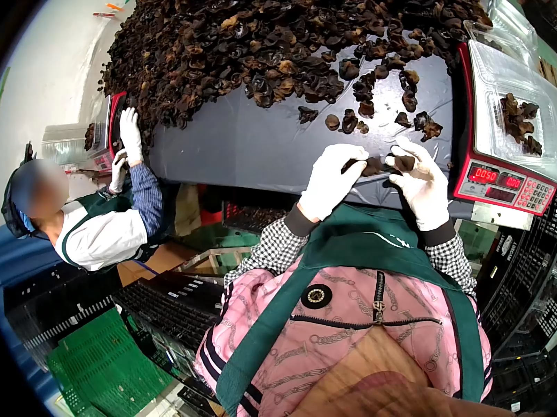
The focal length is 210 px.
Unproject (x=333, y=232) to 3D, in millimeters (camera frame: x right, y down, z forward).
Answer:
(108, 49, 415)

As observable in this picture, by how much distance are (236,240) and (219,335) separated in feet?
4.487

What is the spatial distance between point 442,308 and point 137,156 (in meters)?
0.825

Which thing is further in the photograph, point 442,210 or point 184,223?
point 184,223

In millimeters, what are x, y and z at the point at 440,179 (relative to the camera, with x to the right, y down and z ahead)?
(251, -45, 261)

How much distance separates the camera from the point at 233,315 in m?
0.218

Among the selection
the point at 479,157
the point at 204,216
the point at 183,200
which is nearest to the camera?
the point at 479,157

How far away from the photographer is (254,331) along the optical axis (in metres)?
0.195

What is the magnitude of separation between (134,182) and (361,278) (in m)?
0.666

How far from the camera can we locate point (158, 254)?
79.32 inches

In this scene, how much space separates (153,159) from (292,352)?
0.702 meters

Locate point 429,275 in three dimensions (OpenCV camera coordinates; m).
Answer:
(0.184, 0.086, 0.206)

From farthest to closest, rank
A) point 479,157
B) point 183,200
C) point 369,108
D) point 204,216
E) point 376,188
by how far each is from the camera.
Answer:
point 204,216
point 183,200
point 376,188
point 369,108
point 479,157

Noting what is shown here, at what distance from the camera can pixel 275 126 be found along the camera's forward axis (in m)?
0.439

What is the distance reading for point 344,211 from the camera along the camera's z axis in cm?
42.8

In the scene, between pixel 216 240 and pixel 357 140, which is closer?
pixel 357 140

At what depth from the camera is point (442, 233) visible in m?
0.289

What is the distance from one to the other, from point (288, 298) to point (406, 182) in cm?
28.5

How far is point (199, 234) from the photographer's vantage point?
1.652 meters

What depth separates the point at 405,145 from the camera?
1.030ft

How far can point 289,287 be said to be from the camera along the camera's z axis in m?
0.237

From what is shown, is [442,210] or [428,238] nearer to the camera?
[442,210]

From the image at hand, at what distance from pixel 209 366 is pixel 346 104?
0.472m
